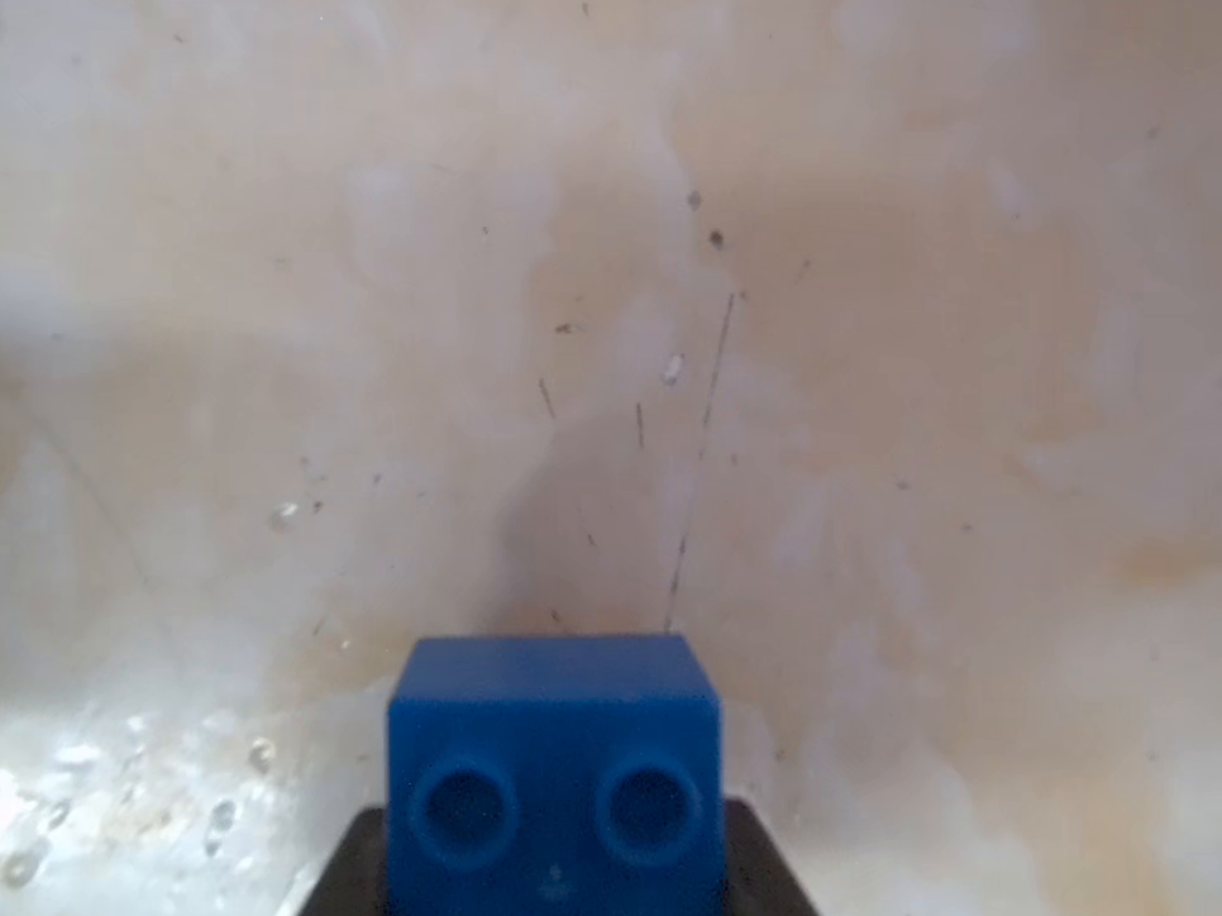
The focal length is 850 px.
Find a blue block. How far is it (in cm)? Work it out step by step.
Position in the image: (549, 738)
Edge pixels: (387, 847), (724, 847)
Size in the image = 724 - 387 = 337 px
Physical size ≈ 3.3 cm
Distance from the camera = focal length × physical size / size in the image = 850 × 3.3 / 337 = 8.3 cm
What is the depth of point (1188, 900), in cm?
13.0
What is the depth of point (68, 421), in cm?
11.1
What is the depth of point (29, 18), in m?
0.107
